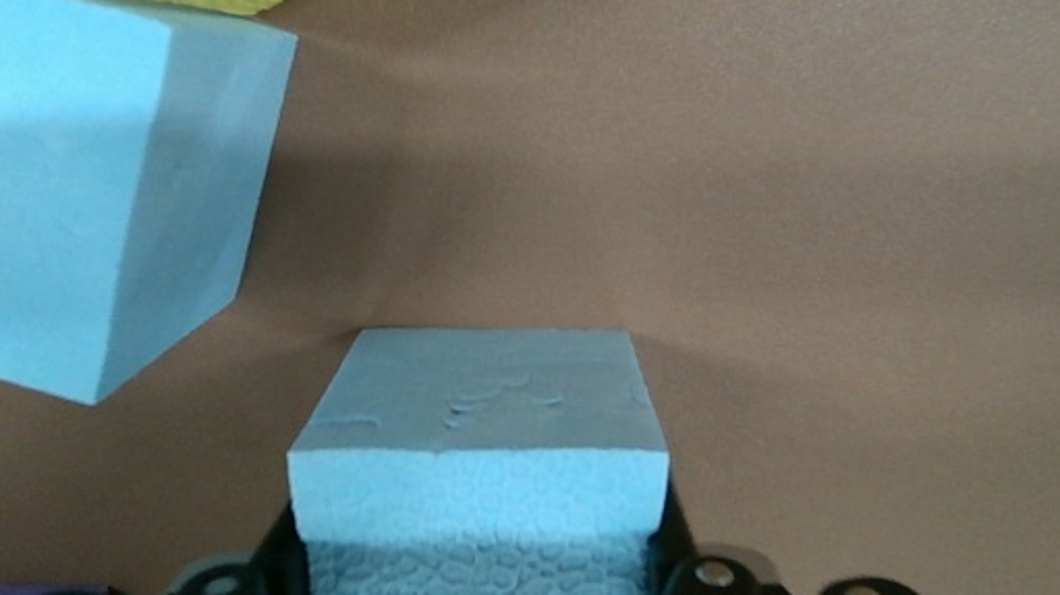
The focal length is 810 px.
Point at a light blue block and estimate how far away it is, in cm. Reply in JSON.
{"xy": [482, 469], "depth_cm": 12.2}
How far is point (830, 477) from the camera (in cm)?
18.4
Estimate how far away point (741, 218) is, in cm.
17.4
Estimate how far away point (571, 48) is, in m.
0.167
